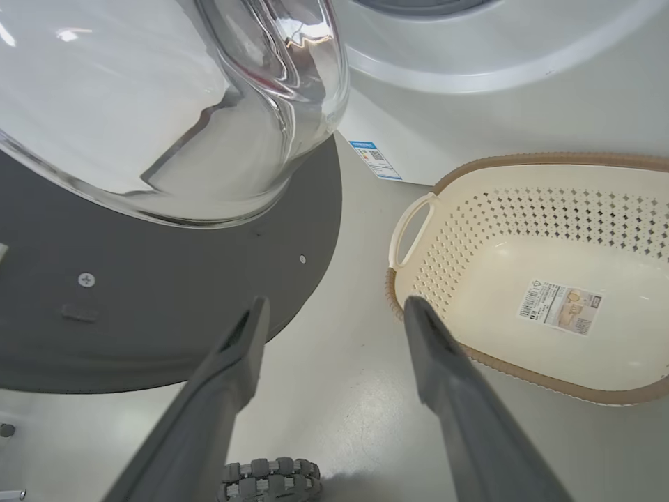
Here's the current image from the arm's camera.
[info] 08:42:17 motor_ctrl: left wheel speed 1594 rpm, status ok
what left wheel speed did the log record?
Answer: 1594 rpm
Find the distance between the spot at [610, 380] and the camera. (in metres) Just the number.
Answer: 0.361
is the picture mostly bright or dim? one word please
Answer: bright
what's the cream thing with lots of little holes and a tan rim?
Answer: it's a plastic basket with a loop handle and a label inside.
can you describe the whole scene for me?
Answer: two dark gripper fingers reach in from the bottom over a pale, shiny floor. a cream basket with a tan rim sits on the right, and a big clear, glassy object hangs over a dark grey rounded panel on the left. part of a white appliance-like thing with a round shape shows at the top, and a chunky grey tread pokes in at the bottom.
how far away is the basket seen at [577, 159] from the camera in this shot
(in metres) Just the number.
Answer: 0.346
